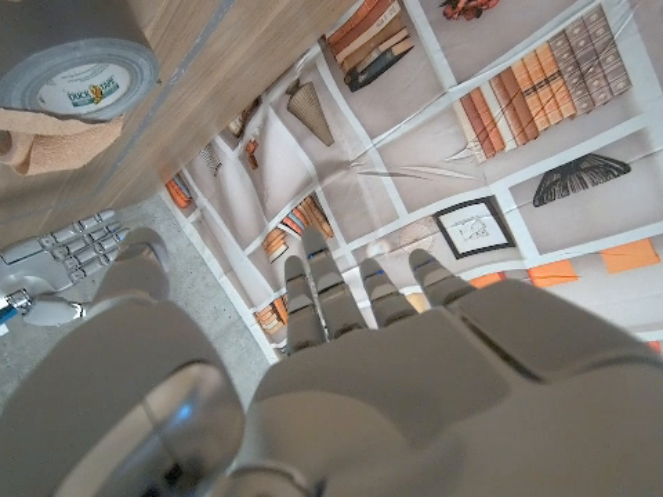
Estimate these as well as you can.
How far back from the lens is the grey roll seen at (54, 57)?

Approximately 209 millimetres.

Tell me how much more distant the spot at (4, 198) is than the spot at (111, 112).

Roughly 140 millimetres farther from the camera.

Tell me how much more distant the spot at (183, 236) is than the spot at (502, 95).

Approximately 514 millimetres.

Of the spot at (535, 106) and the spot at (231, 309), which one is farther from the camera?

The farther one is the spot at (231, 309).

